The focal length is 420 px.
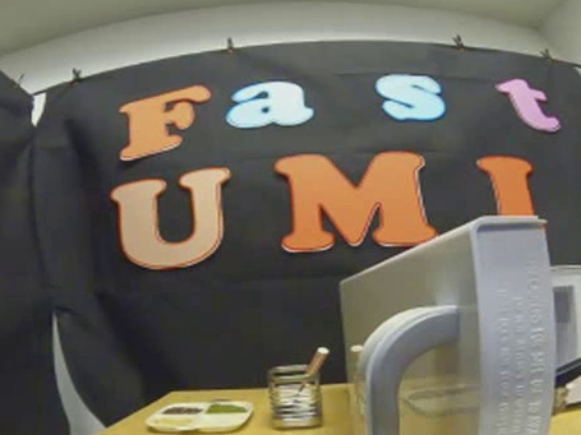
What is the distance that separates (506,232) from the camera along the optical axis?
13.7cm

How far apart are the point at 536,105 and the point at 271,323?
1.002 m

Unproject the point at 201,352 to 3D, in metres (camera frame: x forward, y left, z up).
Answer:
(0.942, 0.225, -0.375)

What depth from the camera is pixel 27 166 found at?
108.0 cm

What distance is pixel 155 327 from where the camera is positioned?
3.164ft

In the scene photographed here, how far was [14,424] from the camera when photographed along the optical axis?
69.6cm

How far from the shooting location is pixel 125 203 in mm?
1054

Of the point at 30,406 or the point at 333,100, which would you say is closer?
the point at 30,406

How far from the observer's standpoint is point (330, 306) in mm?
941

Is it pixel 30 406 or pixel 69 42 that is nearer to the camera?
pixel 30 406

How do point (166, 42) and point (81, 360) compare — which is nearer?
point (81, 360)

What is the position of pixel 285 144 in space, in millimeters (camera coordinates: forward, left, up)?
(1064, 13, 220)

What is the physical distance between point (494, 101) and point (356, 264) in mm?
667

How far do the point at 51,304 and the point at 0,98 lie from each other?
2.523 ft

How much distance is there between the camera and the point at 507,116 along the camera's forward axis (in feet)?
3.219

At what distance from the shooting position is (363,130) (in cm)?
106.4

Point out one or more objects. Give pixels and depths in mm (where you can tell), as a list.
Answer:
- small palette dish (198, 417): 541 mm
- door (474, 352)

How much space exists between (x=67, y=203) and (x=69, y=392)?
61.6 cm
